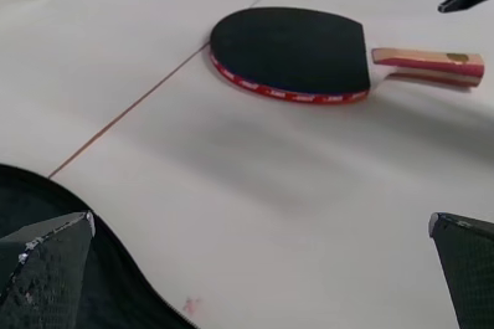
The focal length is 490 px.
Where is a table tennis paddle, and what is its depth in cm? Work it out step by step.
Location: (287, 54)
Endpoints: (209, 42), (480, 81)
Apparent size = √((480 - 209)² + (81 - 42)²) = 274 px
Physical size ≈ 24.3 cm
Distance from the camera = focal length · physical size / apparent size = 490 · 24.3 / 274 = 43.5 cm
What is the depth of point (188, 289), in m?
0.272
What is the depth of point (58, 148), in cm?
34.0
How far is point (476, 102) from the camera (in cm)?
42.8
